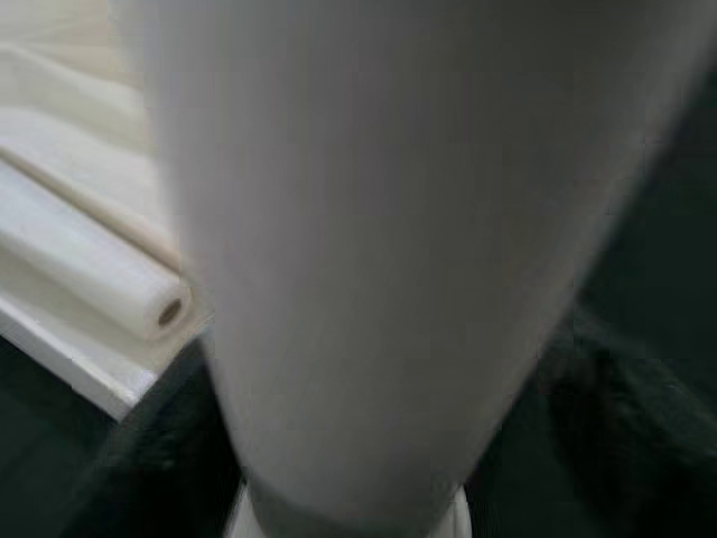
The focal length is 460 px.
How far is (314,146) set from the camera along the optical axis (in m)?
0.036

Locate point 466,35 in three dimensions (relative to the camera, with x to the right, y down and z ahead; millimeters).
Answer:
(7, -16, 32)

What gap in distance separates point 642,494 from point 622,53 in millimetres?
55

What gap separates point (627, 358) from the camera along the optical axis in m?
0.062

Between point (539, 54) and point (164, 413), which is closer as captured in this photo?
point (539, 54)

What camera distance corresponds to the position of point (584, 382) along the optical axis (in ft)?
0.231

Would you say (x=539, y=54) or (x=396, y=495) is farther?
(x=396, y=495)

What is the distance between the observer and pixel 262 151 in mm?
37

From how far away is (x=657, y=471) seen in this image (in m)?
0.061

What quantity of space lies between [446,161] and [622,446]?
54 millimetres

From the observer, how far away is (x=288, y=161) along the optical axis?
0.037m

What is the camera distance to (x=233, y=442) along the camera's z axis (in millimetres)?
67

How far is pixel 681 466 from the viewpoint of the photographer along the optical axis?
0.197 ft

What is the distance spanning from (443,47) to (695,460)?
0.062m

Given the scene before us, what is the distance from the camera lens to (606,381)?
0.068 metres

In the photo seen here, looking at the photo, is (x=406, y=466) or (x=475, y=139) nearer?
(x=475, y=139)

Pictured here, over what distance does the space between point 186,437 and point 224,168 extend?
4.0cm

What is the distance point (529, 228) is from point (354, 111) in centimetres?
1.8

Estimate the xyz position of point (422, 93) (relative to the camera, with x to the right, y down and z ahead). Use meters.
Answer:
(0.005, -0.013, 0.033)

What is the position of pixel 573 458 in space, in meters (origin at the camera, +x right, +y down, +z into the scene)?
(0.030, 0.027, 0.065)
